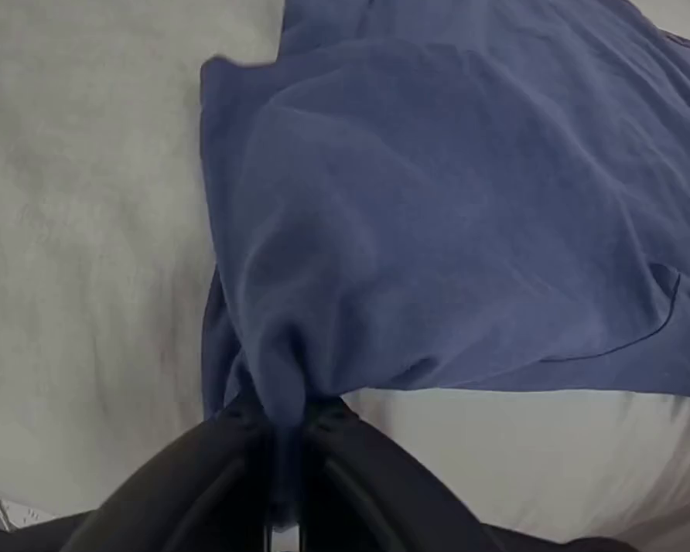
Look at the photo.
For this image, determine the depth of point (484, 100).
=> Maybe 204 millimetres.
Compute the depth of point (473, 126) in camera coordinates.
=> Close to 197 millimetres.
Give me the range from the camera to point (433, 155).
=> Point (433, 155) sits about 185 millimetres away.
Distance of point (478, 213) from camera < 420 millimetres? Write 1 for yes and 0 for no.
=> 1
How far does the camera sit from point (233, 47)?
=> Estimated at 199 millimetres.
the depth at point (514, 401)?
=> It's about 164 millimetres away.
How far do you reckon point (93, 315) is from point (233, 47)?
=> About 152 millimetres, straight-line.
depth from camera for point (93, 315)
=> About 131 millimetres.
